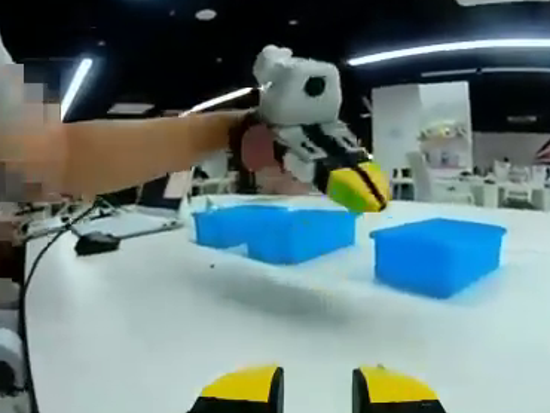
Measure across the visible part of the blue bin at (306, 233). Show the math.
Real size ≈ 17.4 cm
Opposite edges: (250, 236), (354, 236)
Size in the image = 354 − 250 = 104 px
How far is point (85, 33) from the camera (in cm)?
240.2
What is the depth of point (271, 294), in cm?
33.2
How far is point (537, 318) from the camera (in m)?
0.23
